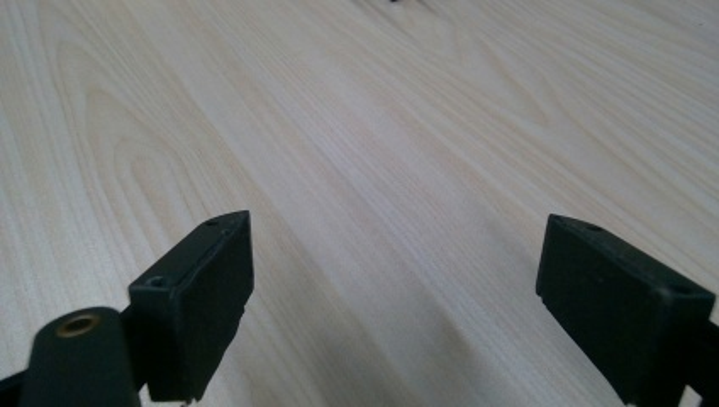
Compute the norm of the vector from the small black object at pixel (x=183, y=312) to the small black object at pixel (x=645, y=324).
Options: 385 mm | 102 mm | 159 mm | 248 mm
102 mm
